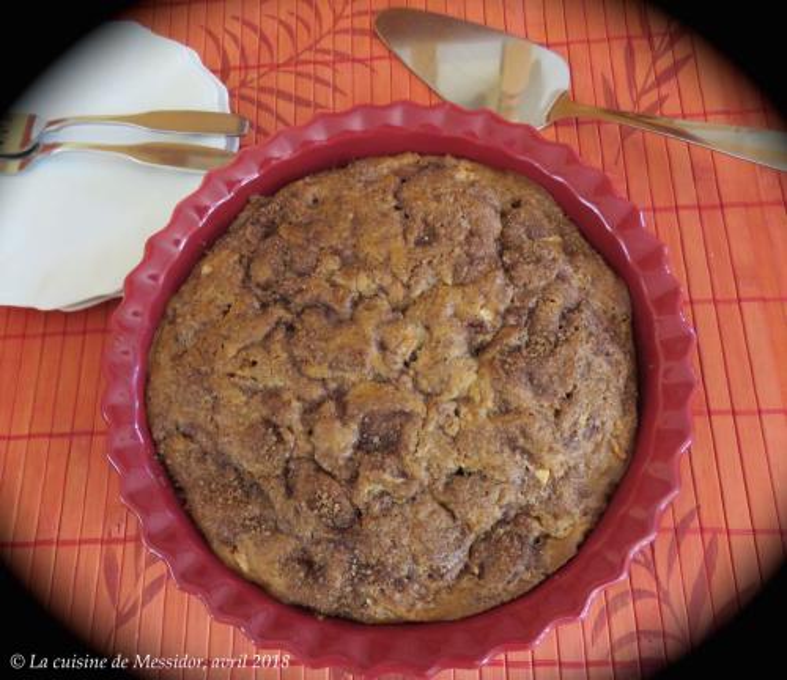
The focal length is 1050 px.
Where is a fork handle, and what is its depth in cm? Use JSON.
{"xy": [166, 121], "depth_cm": 57.6}
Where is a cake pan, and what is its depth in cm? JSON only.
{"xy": [627, 499], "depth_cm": 46.2}
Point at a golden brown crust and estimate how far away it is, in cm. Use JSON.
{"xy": [399, 391], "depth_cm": 45.7}
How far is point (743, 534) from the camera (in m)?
0.510
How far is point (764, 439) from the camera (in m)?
0.520
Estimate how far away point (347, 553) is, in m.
0.455
